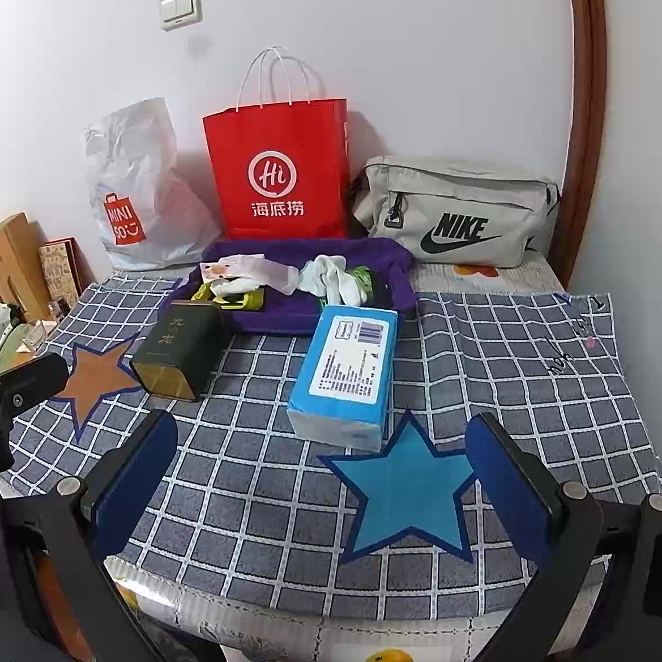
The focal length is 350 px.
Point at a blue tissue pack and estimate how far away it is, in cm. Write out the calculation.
Pixel: (341, 393)
Edge pixels: (300, 369), (391, 381)
Span in pixels = sqrt((391 - 300)**2 + (381 - 369)**2) = 92 px
Physical span ~ 9.0 cm
Depth = focal length * physical span / span in pixels = 350 * 9.0 / 92 = 34.2 cm
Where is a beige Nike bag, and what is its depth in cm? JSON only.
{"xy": [448, 211], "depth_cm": 53.0}
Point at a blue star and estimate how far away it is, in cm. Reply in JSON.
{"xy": [407, 487], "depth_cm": 28.9}
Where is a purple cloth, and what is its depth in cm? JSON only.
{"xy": [287, 316], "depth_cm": 44.7}
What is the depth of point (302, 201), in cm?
57.6
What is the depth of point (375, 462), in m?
0.316
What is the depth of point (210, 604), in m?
0.209
